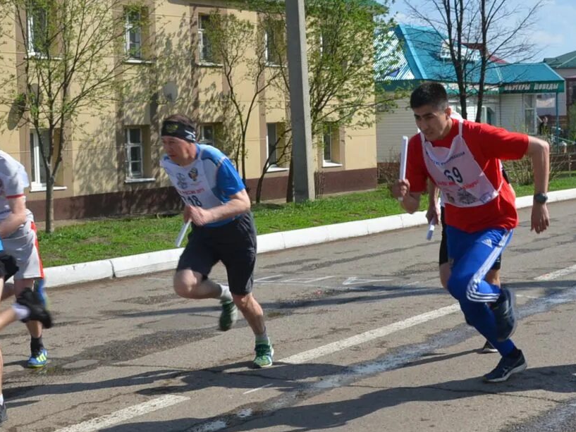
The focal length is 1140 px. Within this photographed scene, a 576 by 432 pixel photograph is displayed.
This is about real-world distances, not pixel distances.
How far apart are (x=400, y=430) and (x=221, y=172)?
2.31 metres

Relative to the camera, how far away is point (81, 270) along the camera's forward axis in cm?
1363

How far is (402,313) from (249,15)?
23745 millimetres

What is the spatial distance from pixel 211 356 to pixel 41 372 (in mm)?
1201

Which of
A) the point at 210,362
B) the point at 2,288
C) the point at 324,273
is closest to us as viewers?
the point at 2,288

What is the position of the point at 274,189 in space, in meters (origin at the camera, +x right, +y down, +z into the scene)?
(-0.39, -0.78, 33.84)

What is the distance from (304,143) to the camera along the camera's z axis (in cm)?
2272

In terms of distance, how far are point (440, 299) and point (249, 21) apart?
21.5 meters

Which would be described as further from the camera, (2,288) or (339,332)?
(339,332)

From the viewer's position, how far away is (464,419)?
20.4ft

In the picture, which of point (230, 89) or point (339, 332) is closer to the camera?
point (339, 332)

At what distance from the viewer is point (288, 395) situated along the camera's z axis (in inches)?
274

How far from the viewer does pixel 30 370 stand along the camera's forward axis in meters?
8.03

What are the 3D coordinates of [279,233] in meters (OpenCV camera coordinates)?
(-0.13, 0.27, 17.22)

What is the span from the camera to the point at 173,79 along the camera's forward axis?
30.6 m

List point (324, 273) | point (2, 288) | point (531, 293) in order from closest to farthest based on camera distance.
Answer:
point (2, 288), point (531, 293), point (324, 273)

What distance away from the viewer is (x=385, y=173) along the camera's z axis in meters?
36.9

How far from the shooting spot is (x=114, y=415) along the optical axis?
21.7 ft

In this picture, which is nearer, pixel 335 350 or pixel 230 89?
pixel 335 350

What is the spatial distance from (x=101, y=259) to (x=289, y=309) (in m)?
4.56

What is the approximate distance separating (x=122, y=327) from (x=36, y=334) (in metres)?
1.81

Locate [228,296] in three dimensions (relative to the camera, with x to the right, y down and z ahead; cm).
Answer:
(-42, 57, 810)

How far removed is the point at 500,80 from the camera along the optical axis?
50.1 meters
